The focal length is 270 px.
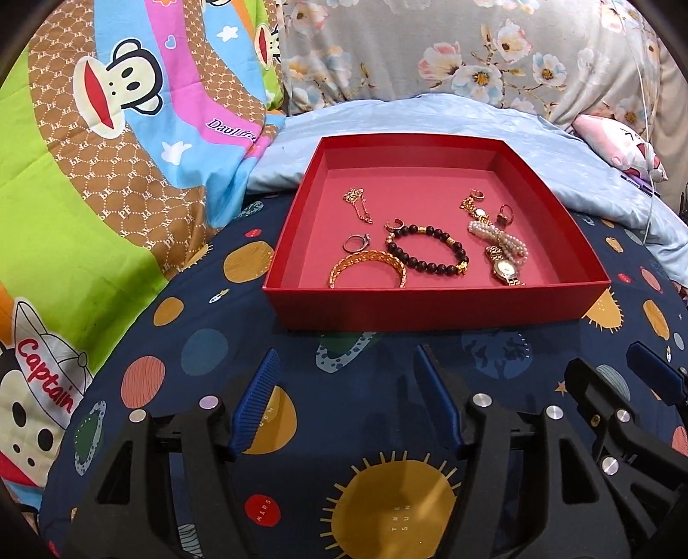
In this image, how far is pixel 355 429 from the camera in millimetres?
125

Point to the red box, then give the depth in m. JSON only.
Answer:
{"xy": [434, 303], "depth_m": 0.141}

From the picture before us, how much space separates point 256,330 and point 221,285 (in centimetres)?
7.5

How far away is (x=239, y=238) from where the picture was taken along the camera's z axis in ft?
0.957

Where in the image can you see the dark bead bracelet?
[428, 250]

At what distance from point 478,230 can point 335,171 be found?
19.6 cm

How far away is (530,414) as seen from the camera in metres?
0.064

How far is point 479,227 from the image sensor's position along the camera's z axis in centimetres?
22.0

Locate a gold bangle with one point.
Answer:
(368, 269)

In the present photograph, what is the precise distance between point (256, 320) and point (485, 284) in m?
0.179

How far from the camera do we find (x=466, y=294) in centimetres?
13.3

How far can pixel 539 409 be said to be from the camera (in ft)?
0.365

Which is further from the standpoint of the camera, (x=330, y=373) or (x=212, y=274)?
(x=212, y=274)

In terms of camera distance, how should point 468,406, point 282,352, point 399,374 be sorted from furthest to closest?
point 282,352 > point 399,374 > point 468,406

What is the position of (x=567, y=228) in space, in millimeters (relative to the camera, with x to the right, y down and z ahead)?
(195, -45, 166)

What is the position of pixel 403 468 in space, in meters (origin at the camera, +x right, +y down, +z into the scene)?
(0.029, 0.093, 0.104)

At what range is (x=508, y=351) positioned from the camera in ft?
0.473

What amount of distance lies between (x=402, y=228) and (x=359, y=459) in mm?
190

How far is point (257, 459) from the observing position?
0.112 meters

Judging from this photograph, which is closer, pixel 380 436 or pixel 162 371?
pixel 380 436
